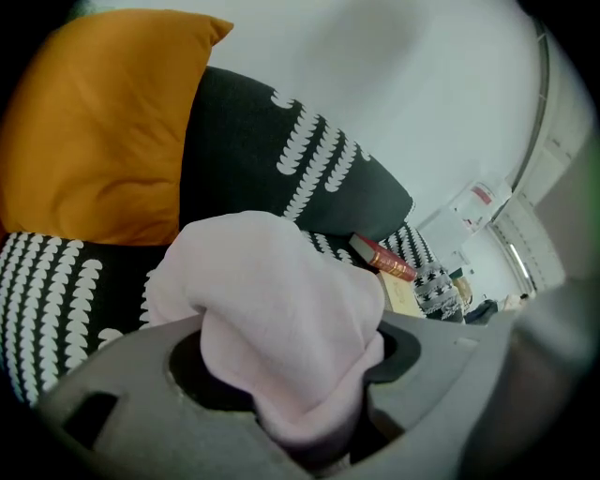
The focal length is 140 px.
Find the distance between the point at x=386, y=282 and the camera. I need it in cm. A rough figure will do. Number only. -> 40
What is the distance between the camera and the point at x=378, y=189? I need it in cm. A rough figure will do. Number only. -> 45
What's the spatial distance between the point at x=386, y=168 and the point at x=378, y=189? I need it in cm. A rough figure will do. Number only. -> 11
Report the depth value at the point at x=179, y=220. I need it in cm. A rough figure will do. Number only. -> 24
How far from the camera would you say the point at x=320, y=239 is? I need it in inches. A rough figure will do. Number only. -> 19
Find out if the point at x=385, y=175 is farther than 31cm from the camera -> Yes
